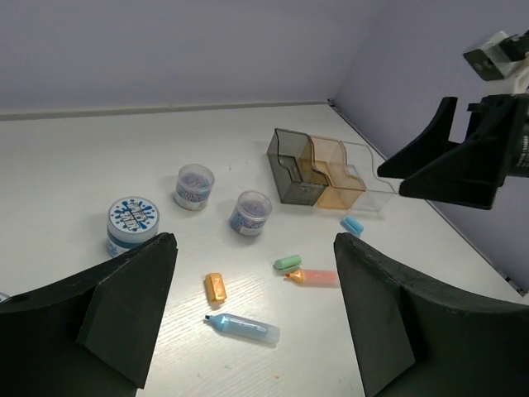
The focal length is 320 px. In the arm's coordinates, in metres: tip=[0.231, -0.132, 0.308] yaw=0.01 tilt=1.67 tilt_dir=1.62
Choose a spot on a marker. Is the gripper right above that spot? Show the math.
Marker: at (226, 322)
Going straight down, the gripper lands: below the picture
Error right in the picture ≈ 0.048 m
Error up in the picture ≈ 0.095 m
Picture right, in the arm's axes = (cos(yaw), sin(yaw)) = (cos(0.01), sin(0.01)) = (1.000, 0.010)
Picture up, in the arm's axes = (-sin(yaw), cos(yaw)) = (-0.010, 1.000)
Move = error right · picture right + error up · picture up = 0.048 · (1.000, 0.010) + 0.095 · (-0.010, 1.000) = (0.047, 0.095) m
New position = tip + move = (0.231, -0.132) + (0.047, 0.095) = (0.278, -0.037) m
Distance to move = √(0.047² + 0.095²) = 0.106 m
Lined up (within 0.02 m)? 0.106 ≥ 0.02, so no
